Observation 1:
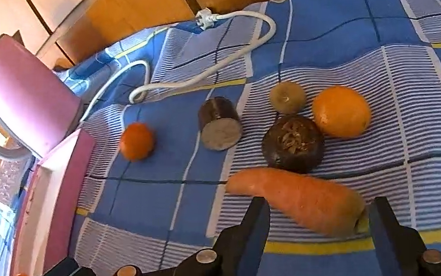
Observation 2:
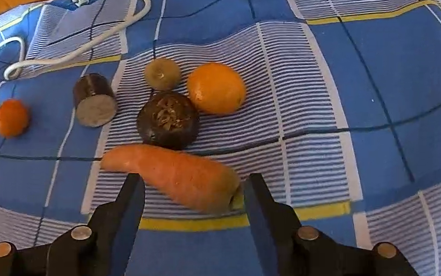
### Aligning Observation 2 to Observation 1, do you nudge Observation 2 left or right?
right

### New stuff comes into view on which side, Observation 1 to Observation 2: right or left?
right

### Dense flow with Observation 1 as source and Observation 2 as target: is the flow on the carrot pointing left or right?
left

